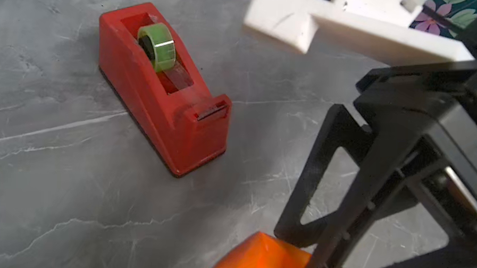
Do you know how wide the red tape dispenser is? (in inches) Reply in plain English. The real width of the red tape dispenser is roughly 3.0 inches.
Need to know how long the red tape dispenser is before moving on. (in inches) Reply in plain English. The object referred to as the red tape dispenser is roughly 6.3 inches long.
